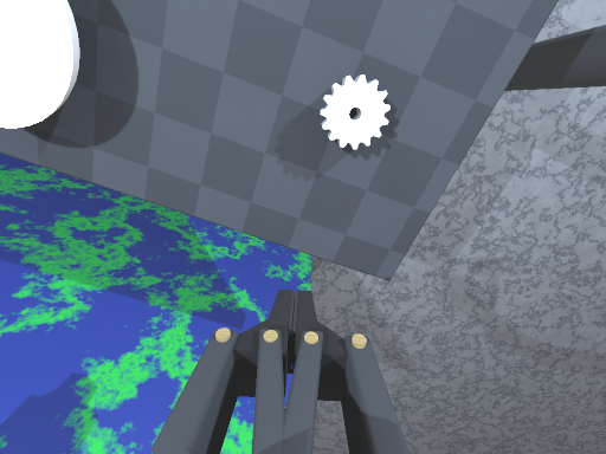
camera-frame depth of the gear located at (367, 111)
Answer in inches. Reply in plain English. Along the camera's viewing axis, the gear located at (367, 111) is 7.4 in out.
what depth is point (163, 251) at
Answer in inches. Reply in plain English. Looking through the camera, point (163, 251) is about 23.7 in away.
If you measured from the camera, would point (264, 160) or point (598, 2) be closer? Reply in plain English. For point (264, 160) versus point (598, 2), closer to the camera is point (264, 160).
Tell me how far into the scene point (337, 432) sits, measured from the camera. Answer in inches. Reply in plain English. The image puts point (337, 432) at a depth of 73.5 in.
